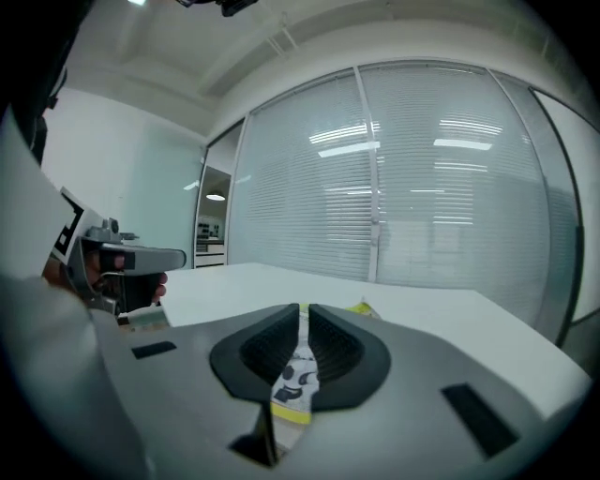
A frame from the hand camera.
> Depth of point (195, 296) from the viewer in cm?
About 33 centimetres
> Going by depth from the camera, is point (369, 183) the nearer one relative to point (254, 112)?
Yep
> I wonder if point (374, 147) is further away from the camera than point (193, 224).
Nope
